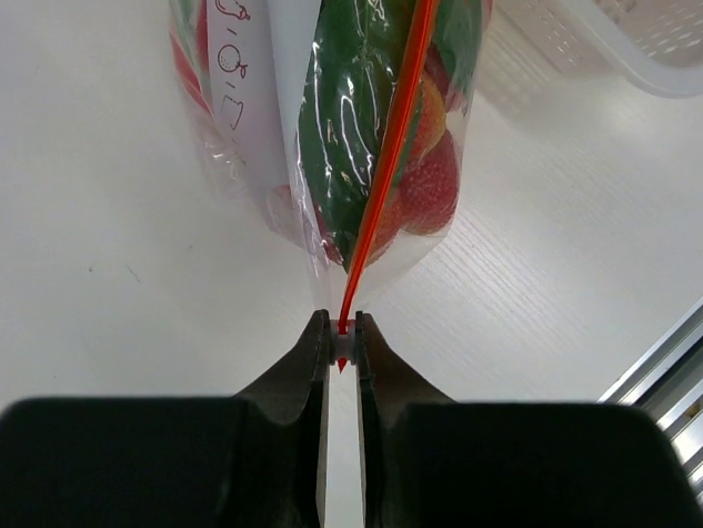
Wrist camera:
[request] Which object has the greater depth, pixel (x=558, y=19) or pixel (x=341, y=61)?
[reply] Pixel (x=558, y=19).
[request] What distance is pixel (x=218, y=381) from the camera at? No need to be exact.
[reply] 13 inches.
[request] How big is the depth gap between pixel (x=661, y=216) and pixel (x=322, y=88)? No need to be exact.
[reply] 7 inches.
[request] Where along the depth axis is pixel (x=295, y=43), counting from the camera? No need to be exact.
[reply] 5 inches.
[request] What distance is pixel (x=197, y=336) from the camera at? No need to be exact.
[reply] 12 inches.
[request] Measure the straight-line distance from pixel (x=558, y=19) to pixel (x=341, y=61). No need to be exact.
[reply] 10 inches.
